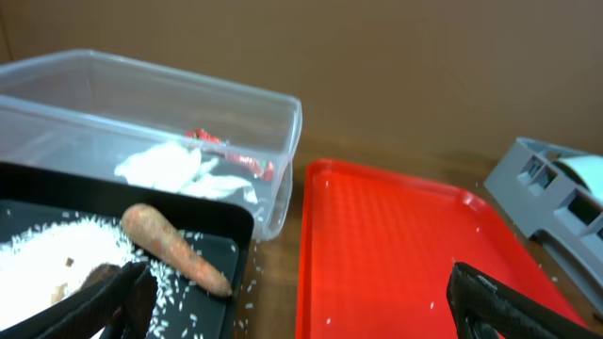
distance, fingertips to the carrot stick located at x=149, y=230: 22.5 centimetres
fingers to the black tray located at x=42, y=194 forward along the gripper's axis: 18.7 centimetres
